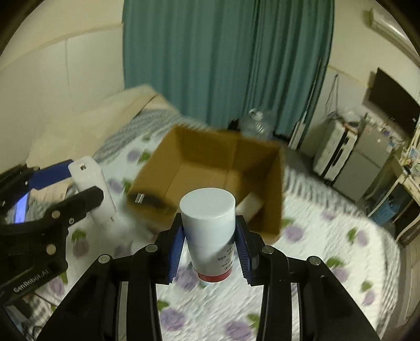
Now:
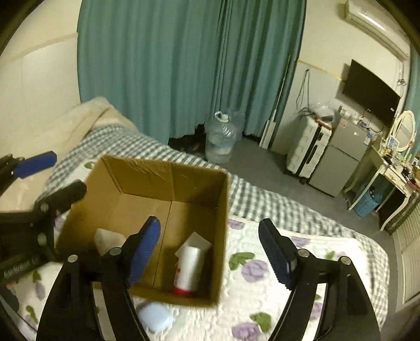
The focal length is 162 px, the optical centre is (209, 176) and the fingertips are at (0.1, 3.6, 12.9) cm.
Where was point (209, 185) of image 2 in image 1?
[264, 157]
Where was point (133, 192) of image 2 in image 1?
[194, 161]
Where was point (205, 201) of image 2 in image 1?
[256, 171]
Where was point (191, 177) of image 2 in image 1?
[253, 149]
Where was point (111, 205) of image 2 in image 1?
[174, 170]
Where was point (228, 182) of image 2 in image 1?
[281, 155]
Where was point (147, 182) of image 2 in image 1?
[213, 151]
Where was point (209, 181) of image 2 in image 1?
[265, 153]
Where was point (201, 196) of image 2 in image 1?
[255, 167]
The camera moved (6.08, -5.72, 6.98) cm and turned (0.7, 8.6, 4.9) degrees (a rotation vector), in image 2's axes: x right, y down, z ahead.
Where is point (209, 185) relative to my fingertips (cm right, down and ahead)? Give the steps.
Match in image 1: (264, 157)
Lens distortion: small
Corrected for the turn = (264, 157) rotated by (-0.7, -8.6, -4.9) degrees = (236, 156)
Parallax in y = 156 − 185 = -29 px
Pixels from centre = 156 − 176 = -20 px
Depth = (focal length × move down − pixels from centre × move ahead) ÷ parallax = (162 × (-5.72) − (-20) × 6.98) ÷ (-29) = (-926.64 − (-139.6)) ÷ (-29) = -787.04 ÷ (-29) = 27.1 cm
Right of the camera = (x − centre x) × depth ÷ focal length = (209 − 209) × 27.1 ÷ 162 = 0.0 cm
Down from the camera = (y − centre y) × depth ÷ focal length = (185 − 176) × 27.1 ÷ 162 = 1.5 cm
Offset = (right, down, depth) − fingertips = (0.0, 1.5, 27.1) − (0.1, 3.6, 12.9) = (-0.1, -2.1, 14.2) cm
Is that point where the fingertips would close? no
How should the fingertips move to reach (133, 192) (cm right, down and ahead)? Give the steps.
Match in image 1: (194, 161)
Lens distortion: too large to triangulate
Depth ≈ 30.7 cm
Right of the camera ≈ -15.8 cm
Down from the camera ≈ 3.4 cm
Offset = (right, down, depth) − fingertips = (-15.8, 3.4, 30.7) − (0.1, 3.6, 12.9) = (-15.9, -0.2, 17.8) cm
Is that point where the fingertips would close? no
